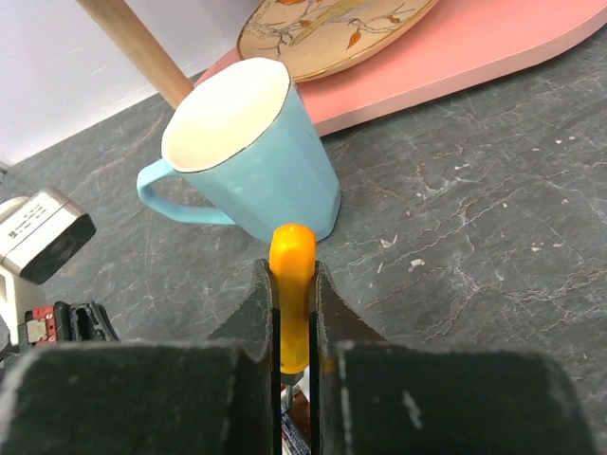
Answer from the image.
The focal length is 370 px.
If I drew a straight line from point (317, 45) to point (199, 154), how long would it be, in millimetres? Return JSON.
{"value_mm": 194}
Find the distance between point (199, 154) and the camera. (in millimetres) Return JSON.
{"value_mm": 195}
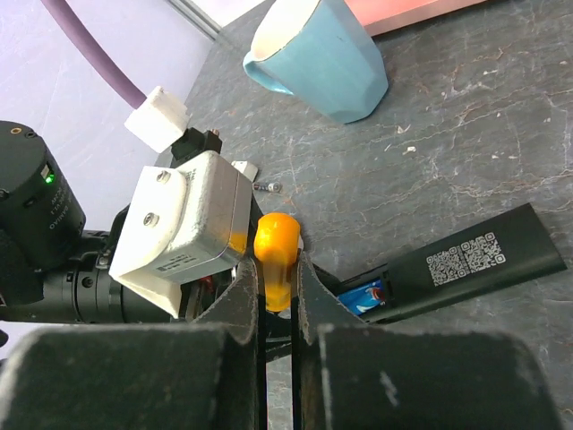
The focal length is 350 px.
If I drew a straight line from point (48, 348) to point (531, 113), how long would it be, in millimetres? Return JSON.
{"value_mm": 272}
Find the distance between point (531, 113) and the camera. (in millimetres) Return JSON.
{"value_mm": 221}
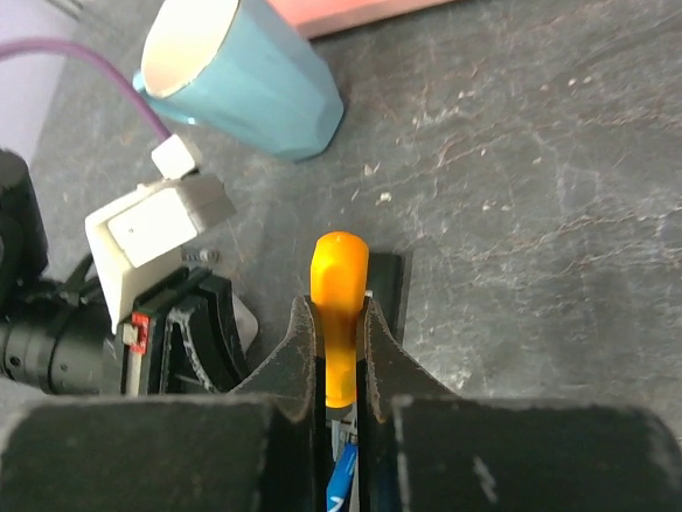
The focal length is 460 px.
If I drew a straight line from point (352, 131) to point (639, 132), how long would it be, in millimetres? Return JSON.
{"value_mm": 169}
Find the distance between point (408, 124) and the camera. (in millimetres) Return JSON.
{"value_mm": 284}
